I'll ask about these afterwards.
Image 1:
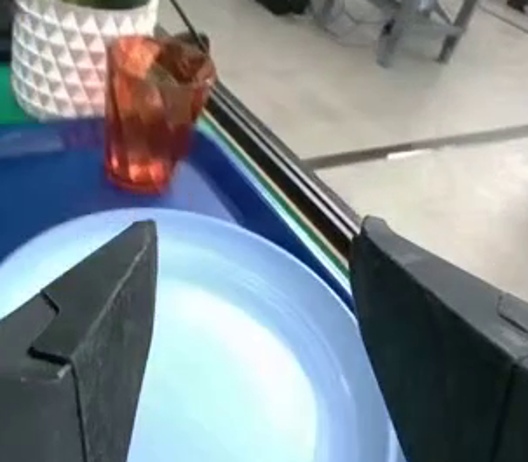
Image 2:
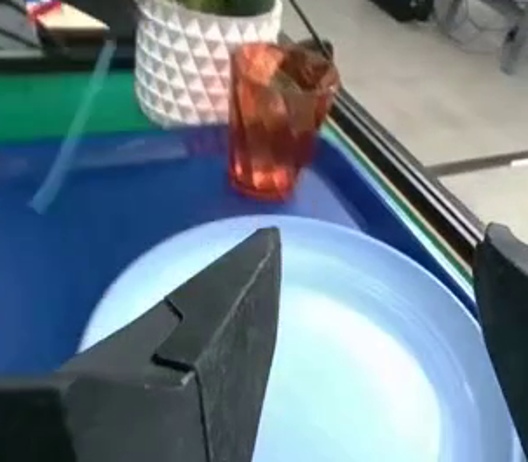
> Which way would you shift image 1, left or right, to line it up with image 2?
Right.
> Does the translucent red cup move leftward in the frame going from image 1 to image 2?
No.
